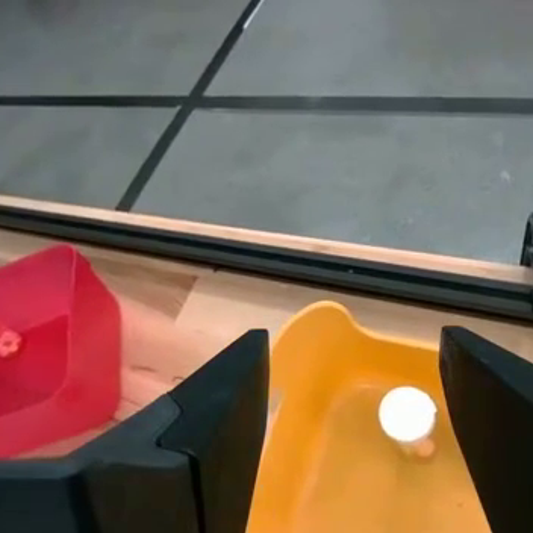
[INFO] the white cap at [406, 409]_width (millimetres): 26
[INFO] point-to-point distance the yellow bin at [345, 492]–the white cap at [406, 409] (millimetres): 80
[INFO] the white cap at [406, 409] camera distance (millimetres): 237
